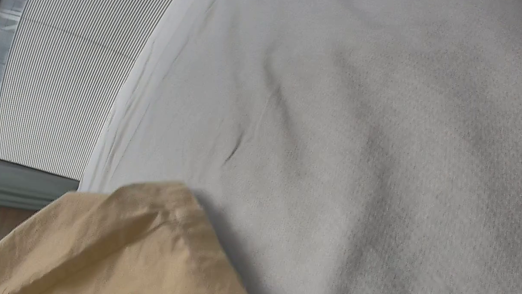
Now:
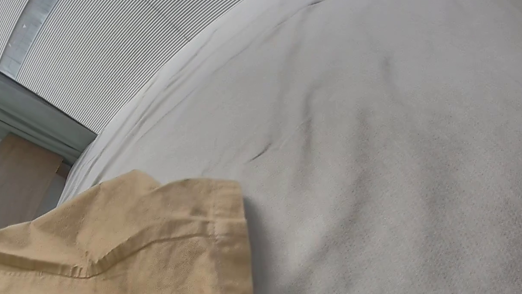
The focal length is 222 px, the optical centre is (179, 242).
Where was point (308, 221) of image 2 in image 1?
[322, 219]
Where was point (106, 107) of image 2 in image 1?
[84, 154]
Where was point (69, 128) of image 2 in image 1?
[53, 184]
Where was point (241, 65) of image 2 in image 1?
[187, 62]
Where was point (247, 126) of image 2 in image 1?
[210, 123]
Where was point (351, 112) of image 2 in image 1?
[324, 59]
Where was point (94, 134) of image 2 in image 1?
[78, 183]
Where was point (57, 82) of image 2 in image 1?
[27, 144]
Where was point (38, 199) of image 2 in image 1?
hidden
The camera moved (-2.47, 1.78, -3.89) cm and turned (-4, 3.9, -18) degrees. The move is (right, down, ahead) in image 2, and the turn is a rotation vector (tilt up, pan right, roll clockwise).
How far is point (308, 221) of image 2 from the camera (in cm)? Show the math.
In image 1: (322, 219)
Lens distortion: too large to triangulate
Estimated depth: about 14.5 cm
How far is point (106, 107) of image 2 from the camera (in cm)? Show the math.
In image 1: (84, 154)
Lens distortion: too large to triangulate
Estimated depth: about 114.1 cm
